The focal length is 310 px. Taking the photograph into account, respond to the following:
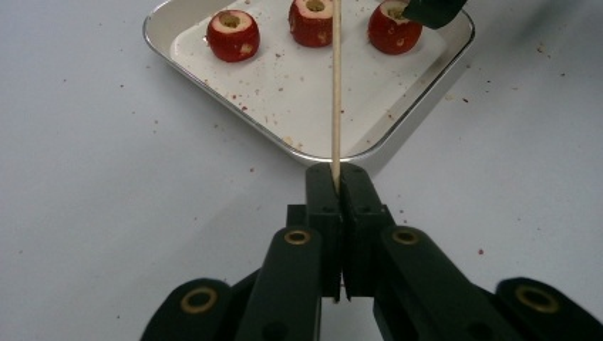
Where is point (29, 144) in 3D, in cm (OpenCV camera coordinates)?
(-13.2, -1.2, 14.8)

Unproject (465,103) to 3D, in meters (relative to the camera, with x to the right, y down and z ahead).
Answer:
(0.093, -0.038, 0.173)

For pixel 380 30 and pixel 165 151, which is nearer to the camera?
pixel 165 151

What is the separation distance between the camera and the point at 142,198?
0.14 m

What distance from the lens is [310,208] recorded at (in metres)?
0.08

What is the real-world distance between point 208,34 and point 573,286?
0.21 m

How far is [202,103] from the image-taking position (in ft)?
0.54

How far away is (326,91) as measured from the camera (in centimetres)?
16.9

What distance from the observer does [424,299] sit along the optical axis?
51 mm

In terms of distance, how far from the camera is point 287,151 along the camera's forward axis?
0.13 metres

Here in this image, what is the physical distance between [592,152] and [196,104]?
209 millimetres

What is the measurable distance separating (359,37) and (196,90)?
0.344 feet

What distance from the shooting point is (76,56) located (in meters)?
0.18

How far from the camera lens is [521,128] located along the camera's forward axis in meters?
0.17

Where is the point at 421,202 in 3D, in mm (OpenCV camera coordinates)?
(56, 15, 141)

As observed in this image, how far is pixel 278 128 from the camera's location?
0.15 m

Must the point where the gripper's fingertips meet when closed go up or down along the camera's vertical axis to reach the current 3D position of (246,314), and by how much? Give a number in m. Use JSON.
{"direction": "down", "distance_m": 0.017}

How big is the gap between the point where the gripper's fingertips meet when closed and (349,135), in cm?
5.0

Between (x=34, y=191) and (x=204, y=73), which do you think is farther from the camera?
(x=204, y=73)

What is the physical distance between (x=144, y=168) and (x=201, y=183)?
0.03 m

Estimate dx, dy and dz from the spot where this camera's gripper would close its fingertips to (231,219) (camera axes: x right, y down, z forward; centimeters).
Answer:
(-4.1, 1.5, 2.1)

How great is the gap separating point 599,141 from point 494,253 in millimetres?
98

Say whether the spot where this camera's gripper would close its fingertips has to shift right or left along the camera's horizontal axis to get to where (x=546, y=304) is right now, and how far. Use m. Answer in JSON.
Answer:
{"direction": "right", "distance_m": 0.032}

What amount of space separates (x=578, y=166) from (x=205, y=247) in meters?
0.18

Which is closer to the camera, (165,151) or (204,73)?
(165,151)
